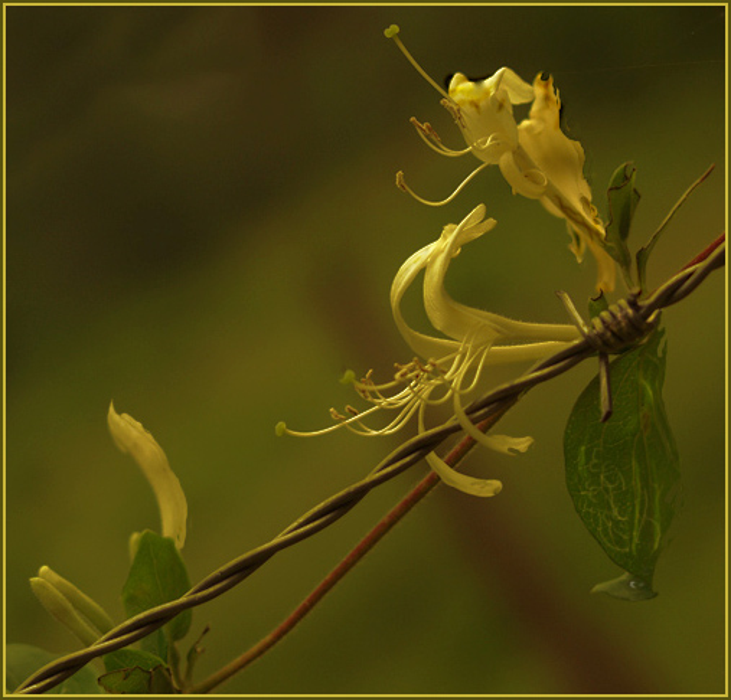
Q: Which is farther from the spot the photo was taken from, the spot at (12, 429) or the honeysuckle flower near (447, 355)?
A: spot at (12, 429)
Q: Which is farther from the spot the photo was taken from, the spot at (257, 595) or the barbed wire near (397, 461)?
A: spot at (257, 595)
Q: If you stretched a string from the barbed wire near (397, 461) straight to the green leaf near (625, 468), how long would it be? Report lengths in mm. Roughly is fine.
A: 36
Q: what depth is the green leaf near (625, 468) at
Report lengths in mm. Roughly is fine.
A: 183
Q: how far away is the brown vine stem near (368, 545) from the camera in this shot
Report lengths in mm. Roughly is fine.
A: 198
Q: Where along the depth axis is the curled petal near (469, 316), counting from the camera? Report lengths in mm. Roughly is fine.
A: 180
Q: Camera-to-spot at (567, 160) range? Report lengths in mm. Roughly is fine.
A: 183
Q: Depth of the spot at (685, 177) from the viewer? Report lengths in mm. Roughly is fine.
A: 205
